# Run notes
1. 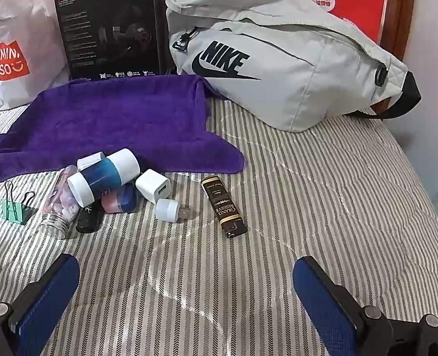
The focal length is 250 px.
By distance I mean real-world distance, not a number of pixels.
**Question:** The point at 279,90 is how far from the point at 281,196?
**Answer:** about 155mm

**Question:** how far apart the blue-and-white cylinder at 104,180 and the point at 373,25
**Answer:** about 599mm

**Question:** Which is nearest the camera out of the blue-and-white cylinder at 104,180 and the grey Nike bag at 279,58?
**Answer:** the blue-and-white cylinder

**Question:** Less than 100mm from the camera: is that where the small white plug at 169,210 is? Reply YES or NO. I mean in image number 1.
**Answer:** NO

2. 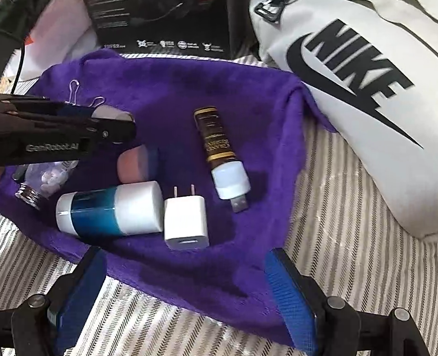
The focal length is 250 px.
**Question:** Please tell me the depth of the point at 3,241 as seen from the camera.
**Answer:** about 177mm

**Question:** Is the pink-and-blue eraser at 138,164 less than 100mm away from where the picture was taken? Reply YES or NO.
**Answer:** NO

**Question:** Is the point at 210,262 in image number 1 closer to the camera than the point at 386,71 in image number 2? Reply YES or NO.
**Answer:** NO

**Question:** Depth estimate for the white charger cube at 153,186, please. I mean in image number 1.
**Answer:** about 260mm

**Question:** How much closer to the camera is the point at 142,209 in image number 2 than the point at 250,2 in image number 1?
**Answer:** 189mm

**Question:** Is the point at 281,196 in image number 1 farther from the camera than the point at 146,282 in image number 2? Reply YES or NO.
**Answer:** YES

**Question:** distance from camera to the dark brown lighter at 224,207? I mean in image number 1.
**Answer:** about 264mm

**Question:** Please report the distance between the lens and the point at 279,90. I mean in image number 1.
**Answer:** about 338mm

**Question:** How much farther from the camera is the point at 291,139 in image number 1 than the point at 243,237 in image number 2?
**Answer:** 201mm

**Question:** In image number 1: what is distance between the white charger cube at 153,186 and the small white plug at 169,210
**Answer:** about 34mm

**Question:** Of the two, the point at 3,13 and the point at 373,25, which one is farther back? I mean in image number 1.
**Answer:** the point at 373,25

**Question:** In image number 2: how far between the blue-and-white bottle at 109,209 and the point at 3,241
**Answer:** about 151mm

